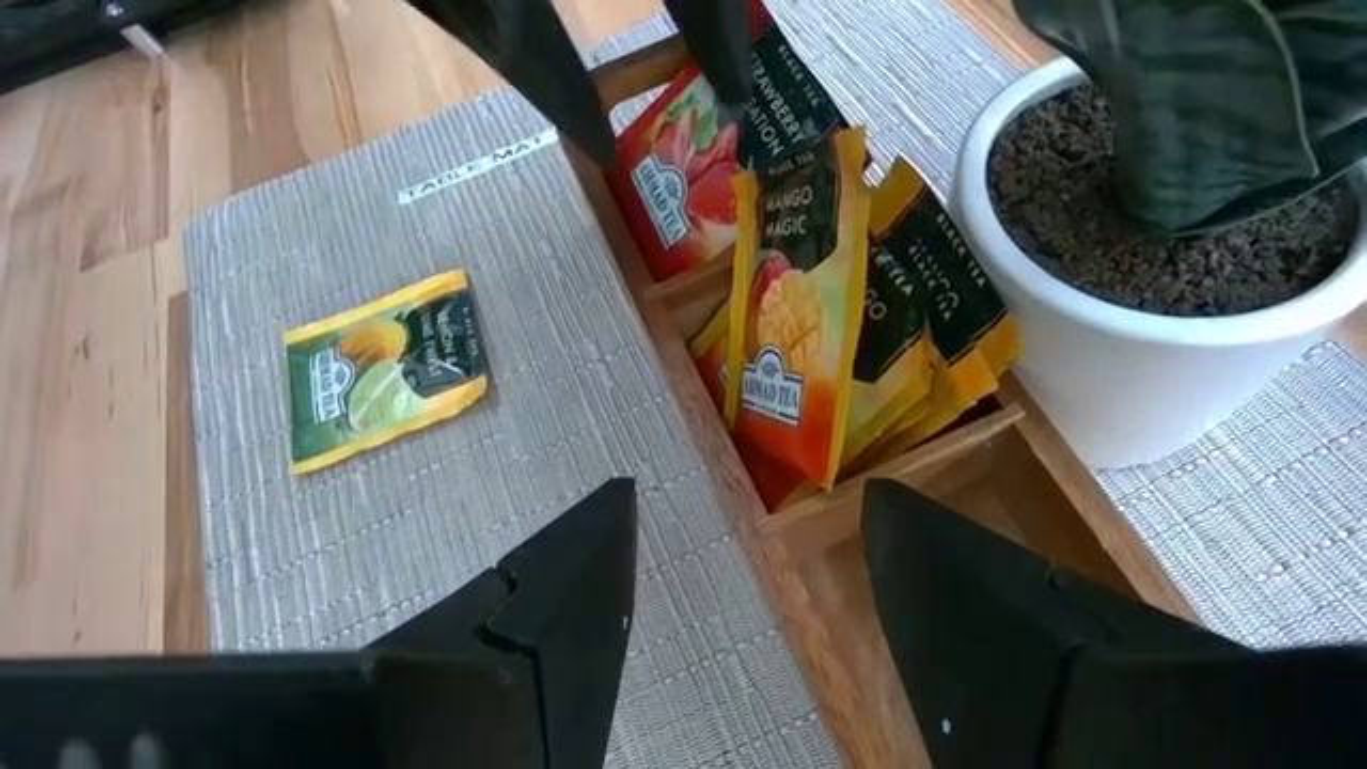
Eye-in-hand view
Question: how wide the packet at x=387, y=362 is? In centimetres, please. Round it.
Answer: Somewhere near 8cm.

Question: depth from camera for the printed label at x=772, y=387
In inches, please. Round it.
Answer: The printed label at x=772, y=387 sits about 7in away.

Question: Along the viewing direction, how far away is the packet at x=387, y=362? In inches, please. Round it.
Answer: 10in from the camera.

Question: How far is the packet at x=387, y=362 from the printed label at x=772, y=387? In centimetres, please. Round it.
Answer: Close to 16cm.

